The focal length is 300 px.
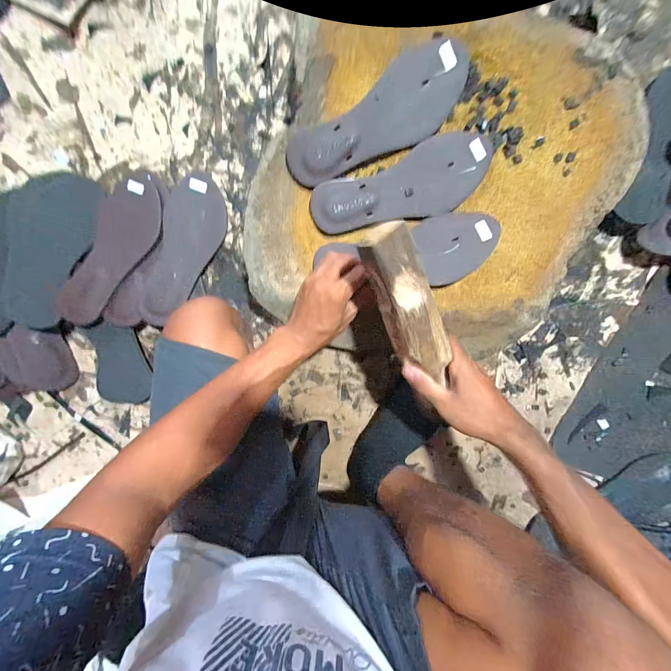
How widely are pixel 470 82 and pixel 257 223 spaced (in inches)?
12.86

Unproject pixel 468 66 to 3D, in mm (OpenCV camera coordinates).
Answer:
(161, -327, 367)

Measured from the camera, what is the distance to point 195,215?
1.562ft

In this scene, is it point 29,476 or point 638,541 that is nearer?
point 638,541

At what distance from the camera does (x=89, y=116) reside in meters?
0.478

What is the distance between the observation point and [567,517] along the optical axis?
272 millimetres

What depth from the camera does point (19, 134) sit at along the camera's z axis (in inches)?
19.00

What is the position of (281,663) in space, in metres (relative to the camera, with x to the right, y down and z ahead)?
(-0.032, 0.196, 0.180)

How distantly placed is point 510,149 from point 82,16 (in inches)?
25.81

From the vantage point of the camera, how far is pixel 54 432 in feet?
1.856

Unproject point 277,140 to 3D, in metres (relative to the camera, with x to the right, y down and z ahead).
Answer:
(-0.074, -0.252, 0.390)

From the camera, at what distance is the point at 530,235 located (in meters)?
0.416

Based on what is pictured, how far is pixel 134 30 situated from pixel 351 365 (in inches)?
24.39

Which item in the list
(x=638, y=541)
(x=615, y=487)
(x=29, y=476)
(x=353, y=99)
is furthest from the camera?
(x=29, y=476)

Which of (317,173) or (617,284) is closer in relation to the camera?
(317,173)

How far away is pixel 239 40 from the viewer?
45.1cm

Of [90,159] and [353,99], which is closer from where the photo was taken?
[353,99]

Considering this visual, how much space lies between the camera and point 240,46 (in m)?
0.452

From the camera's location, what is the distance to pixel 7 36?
1.480ft

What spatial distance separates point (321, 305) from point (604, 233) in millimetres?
466

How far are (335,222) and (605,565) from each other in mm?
439

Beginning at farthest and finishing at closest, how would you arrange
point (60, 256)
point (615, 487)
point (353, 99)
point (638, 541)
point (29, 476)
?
1. point (29, 476)
2. point (615, 487)
3. point (60, 256)
4. point (353, 99)
5. point (638, 541)

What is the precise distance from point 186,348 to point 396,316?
0.855ft
